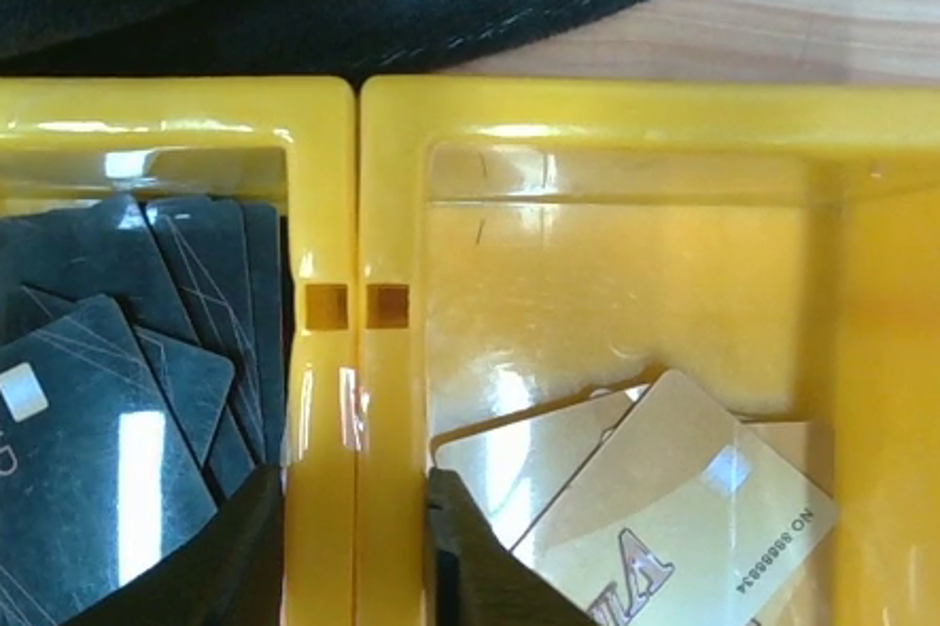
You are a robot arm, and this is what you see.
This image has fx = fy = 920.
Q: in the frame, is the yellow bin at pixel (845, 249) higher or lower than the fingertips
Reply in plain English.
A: The yellow bin at pixel (845, 249) is higher in the frame.
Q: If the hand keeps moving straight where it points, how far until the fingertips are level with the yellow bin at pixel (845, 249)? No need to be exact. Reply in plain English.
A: Roughly 7 cm ahead of the tips.
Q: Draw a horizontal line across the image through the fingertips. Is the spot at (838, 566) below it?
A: Yes.
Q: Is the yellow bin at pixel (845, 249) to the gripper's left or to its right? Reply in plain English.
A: The yellow bin at pixel (845, 249)? right.
